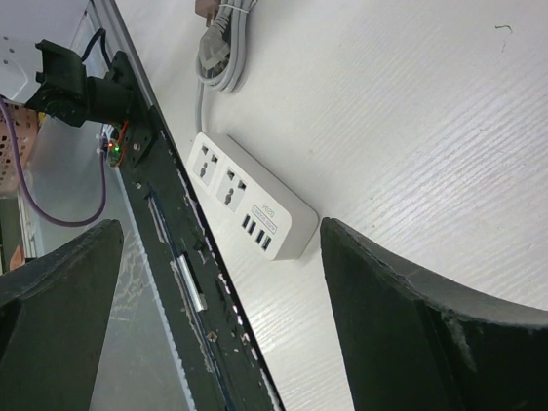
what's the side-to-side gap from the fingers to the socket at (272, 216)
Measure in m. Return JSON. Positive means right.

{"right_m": 0.042}

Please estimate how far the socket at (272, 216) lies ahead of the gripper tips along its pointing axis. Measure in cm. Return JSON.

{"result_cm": 11.3}

